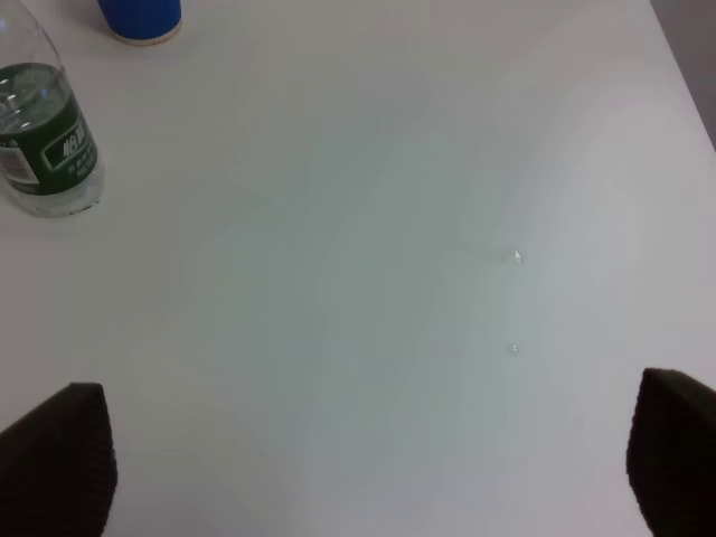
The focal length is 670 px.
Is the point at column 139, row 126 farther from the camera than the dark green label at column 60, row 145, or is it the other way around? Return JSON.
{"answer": "point at column 139, row 126"}
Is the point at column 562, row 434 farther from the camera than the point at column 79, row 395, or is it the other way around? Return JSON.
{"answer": "point at column 562, row 434"}
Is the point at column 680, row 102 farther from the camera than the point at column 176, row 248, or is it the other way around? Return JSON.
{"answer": "point at column 680, row 102"}
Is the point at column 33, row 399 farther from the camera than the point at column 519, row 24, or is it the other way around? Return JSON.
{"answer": "point at column 519, row 24"}
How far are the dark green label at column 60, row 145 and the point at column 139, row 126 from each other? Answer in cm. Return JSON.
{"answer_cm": 10.0}
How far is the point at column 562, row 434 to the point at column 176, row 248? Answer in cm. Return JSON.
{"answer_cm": 25.4}
